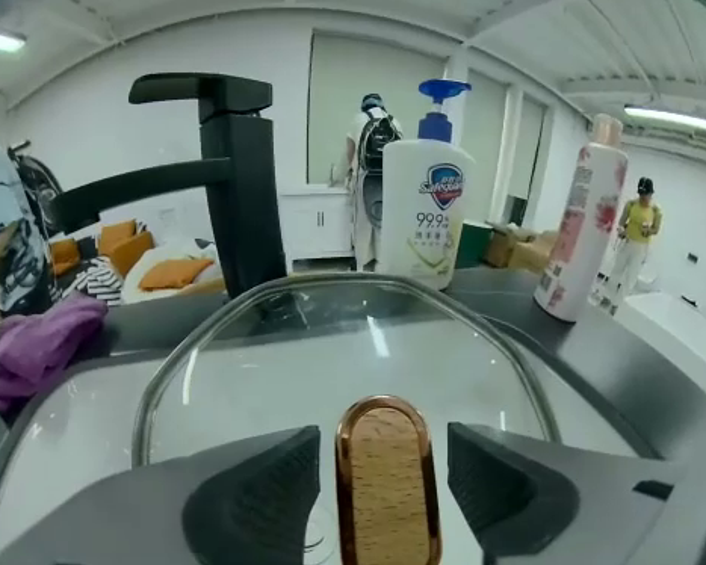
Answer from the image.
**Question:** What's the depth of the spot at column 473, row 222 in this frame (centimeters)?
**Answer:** 261.9 cm

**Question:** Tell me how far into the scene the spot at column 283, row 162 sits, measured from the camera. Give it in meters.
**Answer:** 2.348 m

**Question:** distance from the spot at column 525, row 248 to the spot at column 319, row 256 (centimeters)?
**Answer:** 214.8 cm

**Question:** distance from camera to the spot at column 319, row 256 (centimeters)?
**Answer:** 228.2 cm

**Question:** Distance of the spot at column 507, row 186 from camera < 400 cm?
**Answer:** yes

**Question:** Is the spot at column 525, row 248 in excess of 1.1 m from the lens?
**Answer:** yes

